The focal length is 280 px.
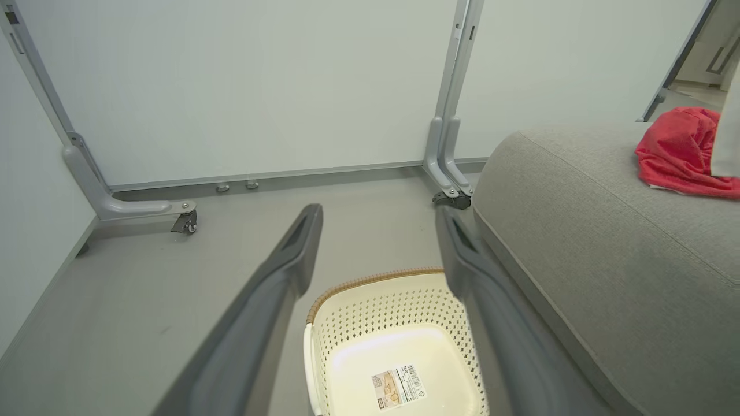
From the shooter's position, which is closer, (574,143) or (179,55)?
(574,143)

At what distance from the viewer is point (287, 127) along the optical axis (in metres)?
0.783

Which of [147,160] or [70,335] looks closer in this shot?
[70,335]

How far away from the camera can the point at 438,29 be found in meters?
0.751

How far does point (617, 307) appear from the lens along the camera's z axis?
39.0 cm

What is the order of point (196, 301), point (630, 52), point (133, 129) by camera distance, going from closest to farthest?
1. point (196, 301)
2. point (133, 129)
3. point (630, 52)

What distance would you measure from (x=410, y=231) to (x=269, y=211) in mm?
412

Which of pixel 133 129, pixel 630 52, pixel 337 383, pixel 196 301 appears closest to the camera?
pixel 337 383

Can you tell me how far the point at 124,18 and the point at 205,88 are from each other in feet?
0.630

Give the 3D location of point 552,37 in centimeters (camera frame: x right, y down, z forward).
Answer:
(56.1, -49.0, 84.9)

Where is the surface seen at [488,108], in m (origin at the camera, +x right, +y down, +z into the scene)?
(0.393, -0.294, 0.933)

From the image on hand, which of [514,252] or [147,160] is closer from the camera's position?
[514,252]

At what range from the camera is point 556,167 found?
509mm

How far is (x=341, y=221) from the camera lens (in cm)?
81.2

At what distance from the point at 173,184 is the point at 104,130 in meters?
0.198

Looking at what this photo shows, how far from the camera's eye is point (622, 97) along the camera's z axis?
1.064 meters

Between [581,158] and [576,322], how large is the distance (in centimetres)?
28.2

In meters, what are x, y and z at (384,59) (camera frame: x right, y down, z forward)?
(0.038, -0.368, 0.756)

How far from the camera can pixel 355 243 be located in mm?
748

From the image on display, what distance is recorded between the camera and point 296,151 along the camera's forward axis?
83.4 cm

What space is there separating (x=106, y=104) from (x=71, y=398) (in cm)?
59.3

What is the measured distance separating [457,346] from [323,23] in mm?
761

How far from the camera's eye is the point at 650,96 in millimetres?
1103
